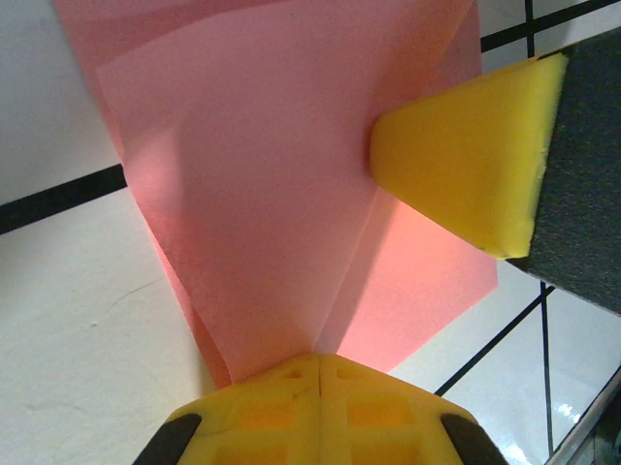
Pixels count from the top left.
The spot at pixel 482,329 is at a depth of 5.3 inches.
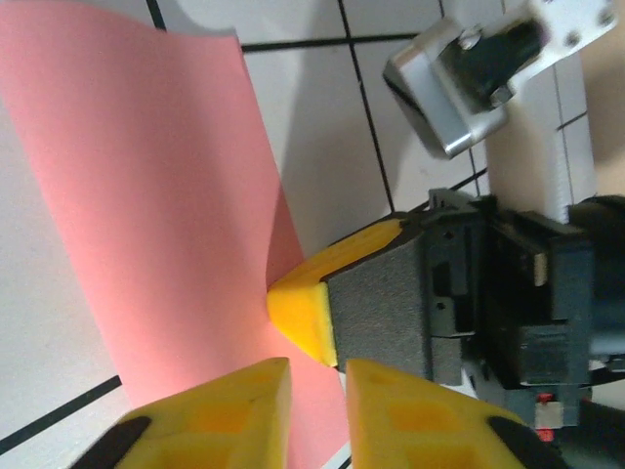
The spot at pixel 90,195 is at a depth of 4.8 inches.
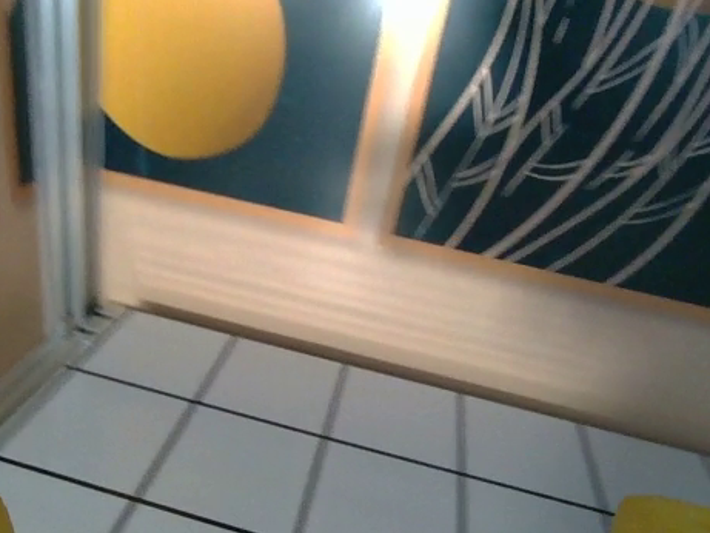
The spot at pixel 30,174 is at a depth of 18.7 inches.
